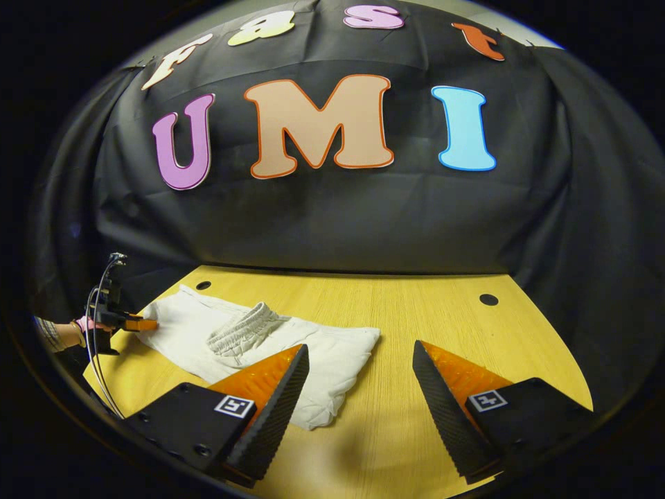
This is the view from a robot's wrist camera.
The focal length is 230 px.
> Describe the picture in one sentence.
A pale garment with an elastic waistband lies on a wooden table between two open gripper jaws and another hand-held gripper at the left, with colorful letters reading "Fast UMI" on a black cloth behind.
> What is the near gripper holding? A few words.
Nothing, its jaws are open
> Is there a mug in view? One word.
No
> Depth to the trousers seen at <328, 353>, please. [cm] Reply in plain English.
Relative to the camera, the trousers seen at <328, 353> sit at a depth of 34 cm.
> How far into the scene is the black cloth wall seen at <356, 215>, counting from the camera? [cm] Reply in plain English.
The distance between the lens and the black cloth wall seen at <356, 215> is 60 cm.
> what depth is the surface at <457, 308> at
[cm] Reply in plain English.
The camera sees the surface at <457, 308> at a depth of 47 cm.
> Distance, the surface at <343, 202> to the trousers seen at <328, 353>? [cm] Reply in plain English.
distance from the surface at <343, 202> to the trousers seen at <328, 353> is roughly 43 cm
